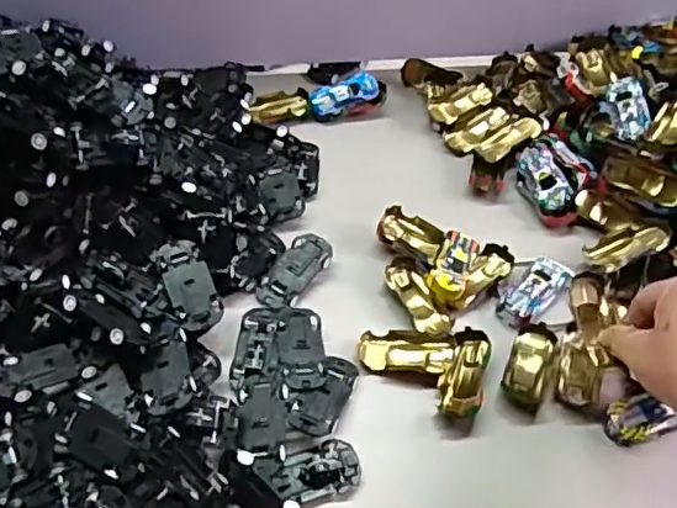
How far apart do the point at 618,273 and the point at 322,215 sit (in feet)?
0.745

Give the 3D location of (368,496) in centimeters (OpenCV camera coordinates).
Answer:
(1.7, 14.3, 41.3)

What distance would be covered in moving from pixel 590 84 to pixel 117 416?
1.571ft

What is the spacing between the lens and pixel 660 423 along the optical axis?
434 millimetres

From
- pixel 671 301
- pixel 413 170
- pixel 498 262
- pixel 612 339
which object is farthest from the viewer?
pixel 413 170

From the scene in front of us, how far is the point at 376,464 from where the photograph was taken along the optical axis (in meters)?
0.427

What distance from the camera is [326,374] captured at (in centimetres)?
44.7

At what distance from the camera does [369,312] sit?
49.7 centimetres

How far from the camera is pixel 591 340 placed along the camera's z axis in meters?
0.455

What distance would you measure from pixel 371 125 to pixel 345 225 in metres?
0.122

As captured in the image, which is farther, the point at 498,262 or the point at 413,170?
the point at 413,170

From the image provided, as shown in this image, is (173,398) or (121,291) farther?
(121,291)

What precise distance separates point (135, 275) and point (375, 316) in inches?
6.56

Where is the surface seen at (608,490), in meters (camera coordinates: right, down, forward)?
(0.161, 0.141, 0.417)

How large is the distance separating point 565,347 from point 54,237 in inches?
13.75

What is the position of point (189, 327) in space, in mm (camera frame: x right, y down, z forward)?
(-96, 47, 449)

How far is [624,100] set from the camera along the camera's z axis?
56.7cm

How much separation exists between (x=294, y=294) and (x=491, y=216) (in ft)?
0.585

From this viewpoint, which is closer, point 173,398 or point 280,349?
point 173,398

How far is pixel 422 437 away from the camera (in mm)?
439

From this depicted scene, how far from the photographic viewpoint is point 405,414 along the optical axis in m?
0.448

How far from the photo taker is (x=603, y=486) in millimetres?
419

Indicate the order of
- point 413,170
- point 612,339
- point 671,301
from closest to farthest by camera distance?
point 671,301
point 612,339
point 413,170
